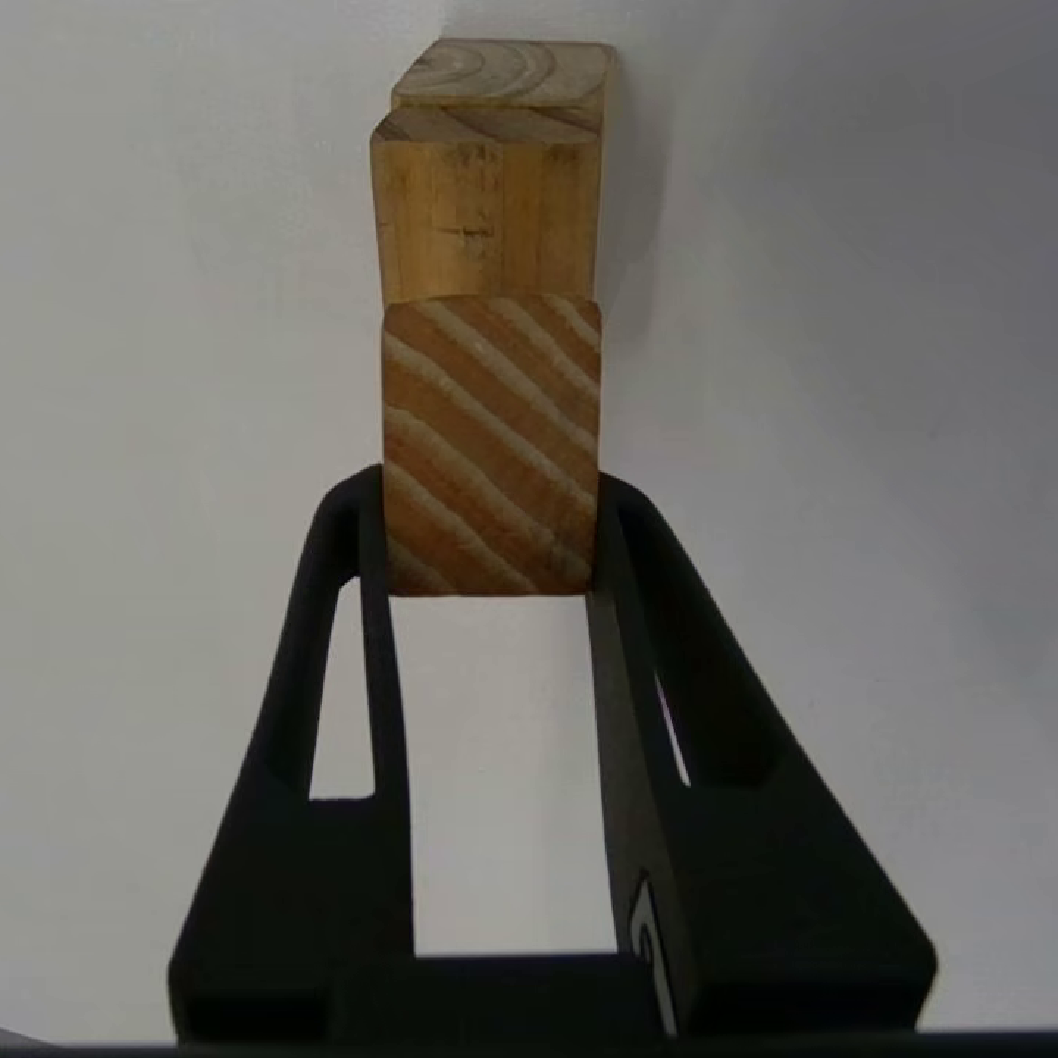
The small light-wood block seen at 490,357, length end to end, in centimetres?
3.4 cm

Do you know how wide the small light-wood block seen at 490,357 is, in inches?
1.0 in

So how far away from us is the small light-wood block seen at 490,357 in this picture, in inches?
4.2 in

